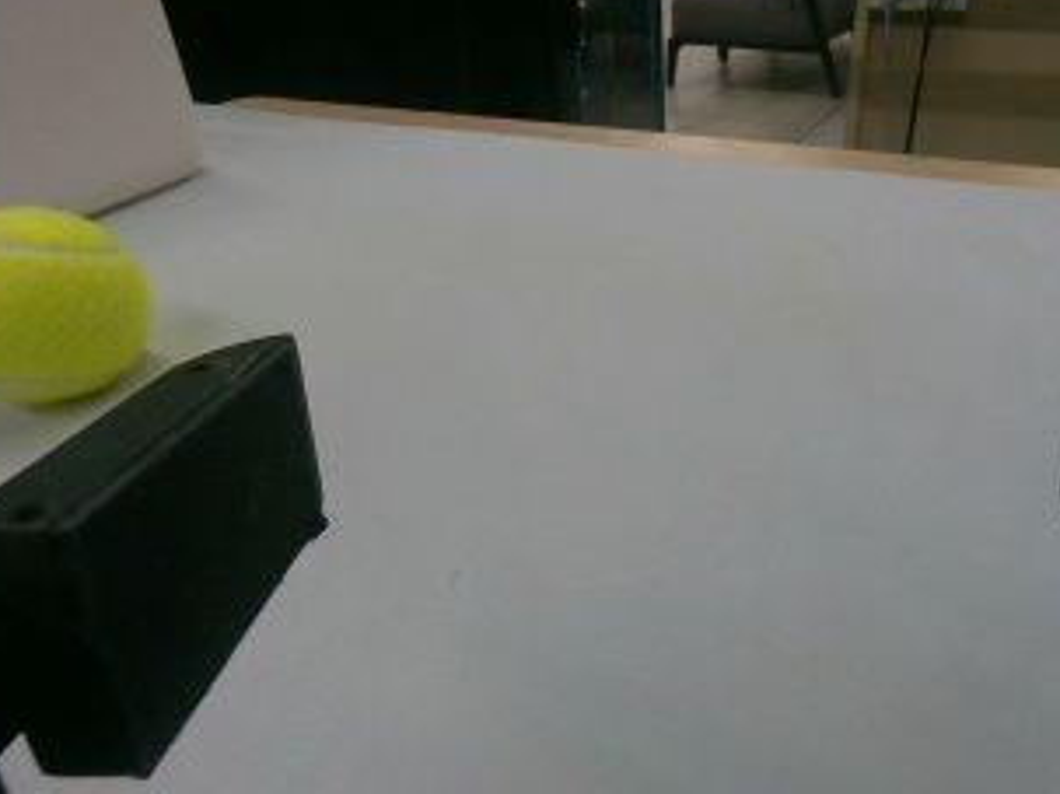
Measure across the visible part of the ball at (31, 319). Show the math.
Physical span ~ 6.7 cm
Edge pixels: (31, 208), (31, 403)
Apparent span = 403 - 208 = 195 px
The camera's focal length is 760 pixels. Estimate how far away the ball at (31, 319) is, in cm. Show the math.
Depth = focal length * physical span / apparent span = 760 * 6.7 / 195 = 26.1 cm
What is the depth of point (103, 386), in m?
0.274
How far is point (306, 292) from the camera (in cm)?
34.1
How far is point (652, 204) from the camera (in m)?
0.406
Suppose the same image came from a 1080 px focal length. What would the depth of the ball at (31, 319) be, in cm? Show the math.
Depth = focal length * physical span / apparent span = 1080 * 6.7 / 195 = 37.1 cm
